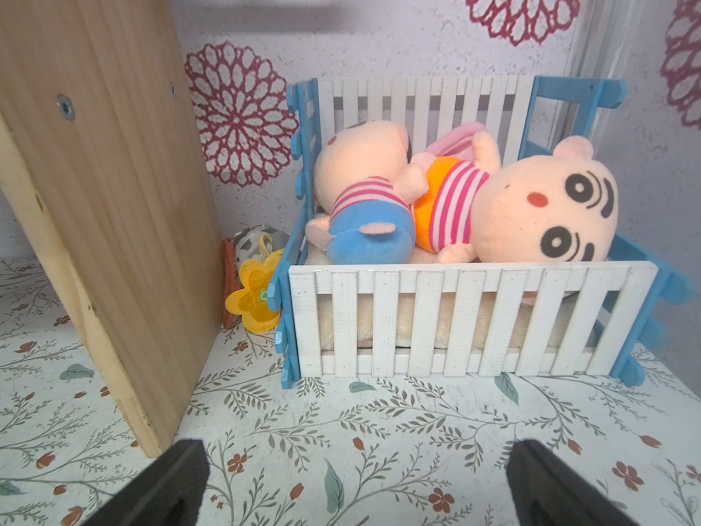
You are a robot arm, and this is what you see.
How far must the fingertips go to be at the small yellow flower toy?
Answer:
0.260 m
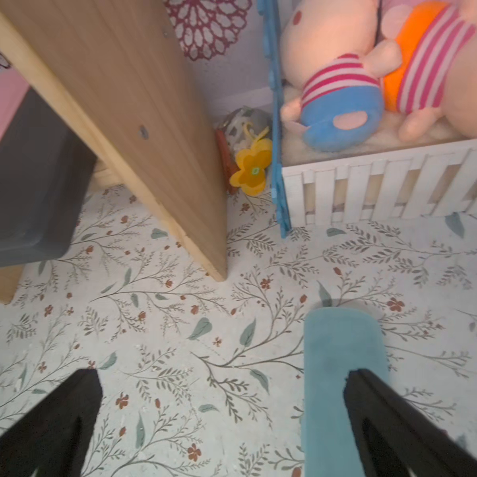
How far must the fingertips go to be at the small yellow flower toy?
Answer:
0.307 m
